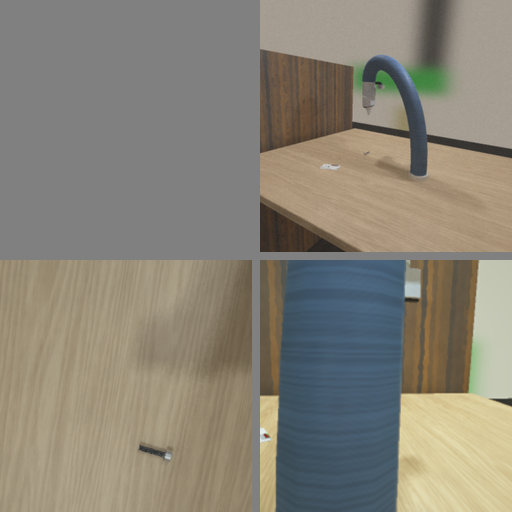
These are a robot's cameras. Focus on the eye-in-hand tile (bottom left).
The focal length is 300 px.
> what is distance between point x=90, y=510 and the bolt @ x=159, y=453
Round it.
~12 centimeters.
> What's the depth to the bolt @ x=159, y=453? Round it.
~36 centimeters.
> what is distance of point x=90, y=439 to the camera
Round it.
~37 centimeters.
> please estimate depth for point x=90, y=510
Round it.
~37 centimeters.
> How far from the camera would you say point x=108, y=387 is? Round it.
~38 centimeters.
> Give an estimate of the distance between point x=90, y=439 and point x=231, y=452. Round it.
~18 centimeters.
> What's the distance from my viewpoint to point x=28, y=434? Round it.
~38 centimeters.
